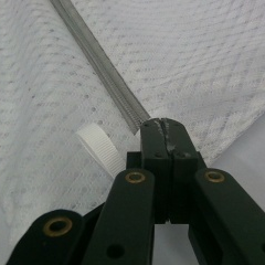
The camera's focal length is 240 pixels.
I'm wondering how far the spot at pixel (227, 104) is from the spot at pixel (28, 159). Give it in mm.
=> approx. 90 mm
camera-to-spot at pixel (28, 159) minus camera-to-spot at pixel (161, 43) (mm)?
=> approx. -31 mm
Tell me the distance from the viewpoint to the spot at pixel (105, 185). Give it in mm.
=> approx. 96 mm
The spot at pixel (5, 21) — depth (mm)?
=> approx. 173 mm
